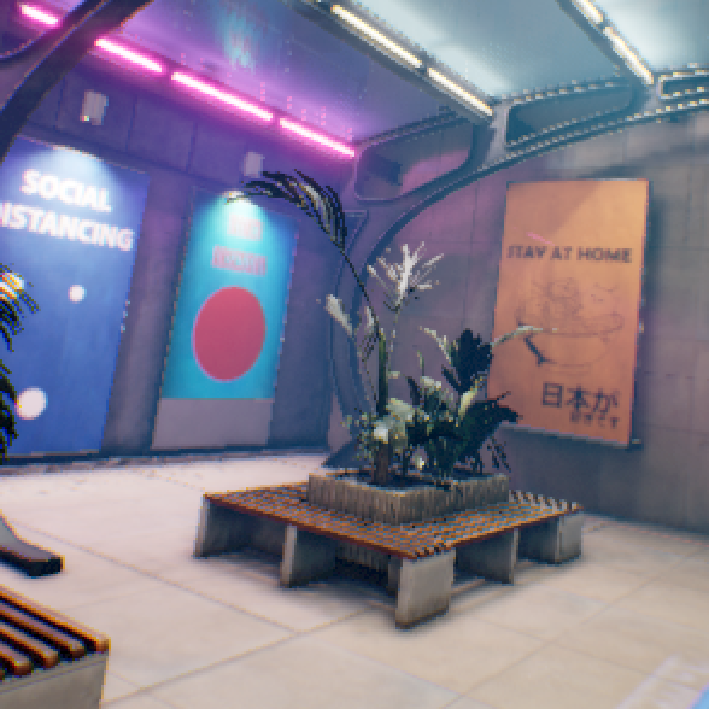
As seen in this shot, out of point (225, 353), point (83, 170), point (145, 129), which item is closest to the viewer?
point (83, 170)

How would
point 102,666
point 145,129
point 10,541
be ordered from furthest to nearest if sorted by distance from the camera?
1. point 145,129
2. point 10,541
3. point 102,666

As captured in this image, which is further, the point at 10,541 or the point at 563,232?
the point at 563,232

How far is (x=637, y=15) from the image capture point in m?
13.1

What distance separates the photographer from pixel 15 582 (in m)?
7.36

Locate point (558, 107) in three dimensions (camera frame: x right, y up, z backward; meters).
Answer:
(3.95, 4.81, -14.02)

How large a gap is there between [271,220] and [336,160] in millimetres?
1714

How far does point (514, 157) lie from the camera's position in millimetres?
12815

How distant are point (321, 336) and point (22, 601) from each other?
11603mm

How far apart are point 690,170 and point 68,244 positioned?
1006cm

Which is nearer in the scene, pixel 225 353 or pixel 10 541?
pixel 10 541

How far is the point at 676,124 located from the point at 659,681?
9663 mm

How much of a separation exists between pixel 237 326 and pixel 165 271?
1808 mm

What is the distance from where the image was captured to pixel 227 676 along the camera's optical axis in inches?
230

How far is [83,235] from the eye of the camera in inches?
465

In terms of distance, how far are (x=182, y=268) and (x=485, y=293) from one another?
564 cm

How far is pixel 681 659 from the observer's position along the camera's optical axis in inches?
268

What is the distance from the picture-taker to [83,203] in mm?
11743

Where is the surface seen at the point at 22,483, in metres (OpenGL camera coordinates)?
(-4.27, -1.55, -11.17)

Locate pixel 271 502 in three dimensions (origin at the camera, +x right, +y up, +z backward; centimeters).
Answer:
(-79, -142, -840)

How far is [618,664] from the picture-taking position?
6587 millimetres

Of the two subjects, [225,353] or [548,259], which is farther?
[225,353]

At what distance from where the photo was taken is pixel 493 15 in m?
15.0
